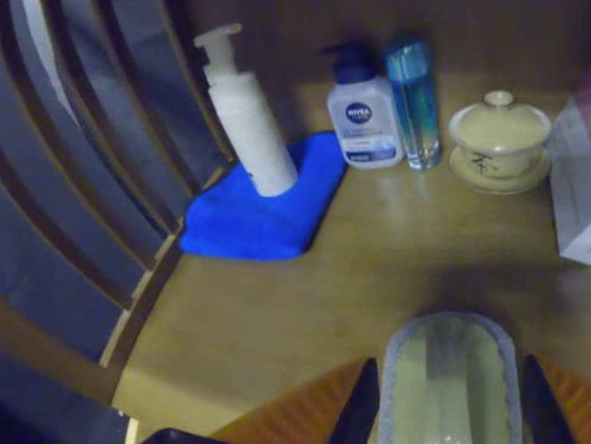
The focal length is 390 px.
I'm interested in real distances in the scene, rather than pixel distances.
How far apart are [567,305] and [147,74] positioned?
0.410m

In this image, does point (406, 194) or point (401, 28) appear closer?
point (401, 28)

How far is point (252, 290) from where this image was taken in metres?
0.309

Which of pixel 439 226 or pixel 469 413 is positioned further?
pixel 439 226

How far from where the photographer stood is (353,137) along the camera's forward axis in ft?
1.118

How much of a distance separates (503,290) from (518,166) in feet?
0.362

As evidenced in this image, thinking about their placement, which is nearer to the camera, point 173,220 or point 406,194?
point 406,194

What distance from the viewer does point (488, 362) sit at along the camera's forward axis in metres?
0.154

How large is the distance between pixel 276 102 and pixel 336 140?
7.9 cm

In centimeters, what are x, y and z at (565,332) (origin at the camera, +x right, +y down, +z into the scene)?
(15.3, 8.1, 18.1)

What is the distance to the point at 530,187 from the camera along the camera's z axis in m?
0.263

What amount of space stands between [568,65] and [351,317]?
28.2cm

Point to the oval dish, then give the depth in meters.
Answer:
(449, 422), 0.131 meters

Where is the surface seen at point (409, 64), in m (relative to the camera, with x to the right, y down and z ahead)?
(0.076, -0.135, 0.258)

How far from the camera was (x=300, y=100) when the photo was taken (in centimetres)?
37.1

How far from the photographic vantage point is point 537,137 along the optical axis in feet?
0.773

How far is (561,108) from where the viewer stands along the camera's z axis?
261 mm

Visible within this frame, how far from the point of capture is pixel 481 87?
0.925 feet
